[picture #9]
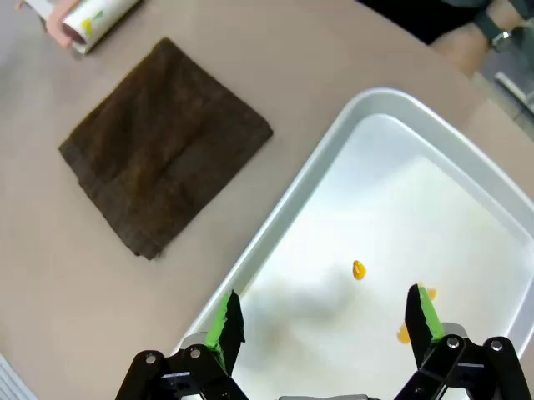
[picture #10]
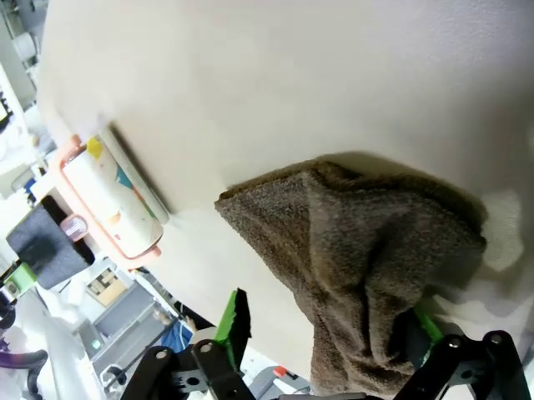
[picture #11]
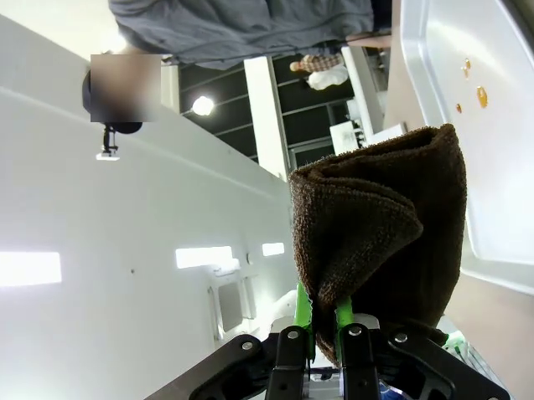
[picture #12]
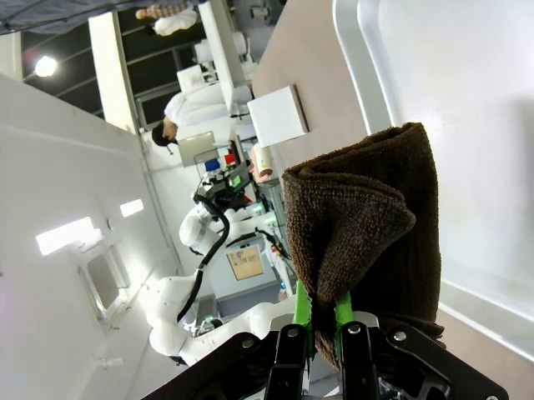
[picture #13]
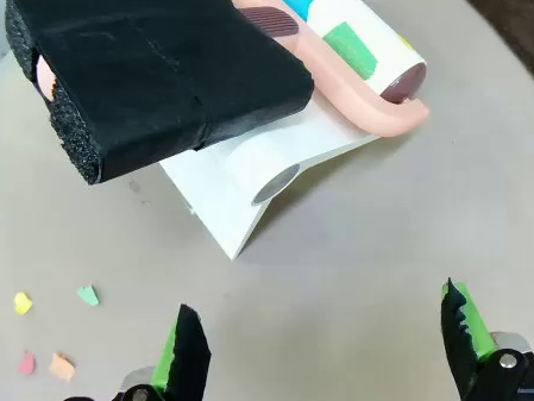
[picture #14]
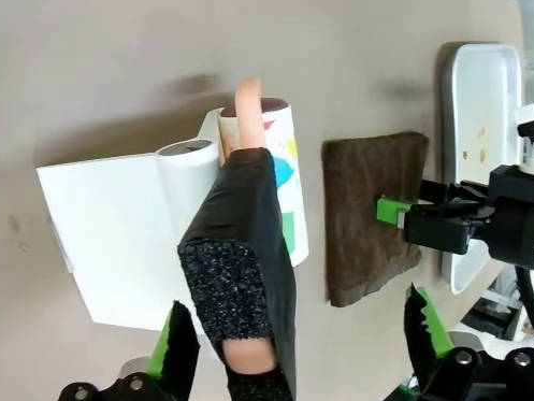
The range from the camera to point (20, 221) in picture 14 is 18.8 centimeters.
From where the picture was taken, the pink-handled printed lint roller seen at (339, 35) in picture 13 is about 18.2 centimeters away.
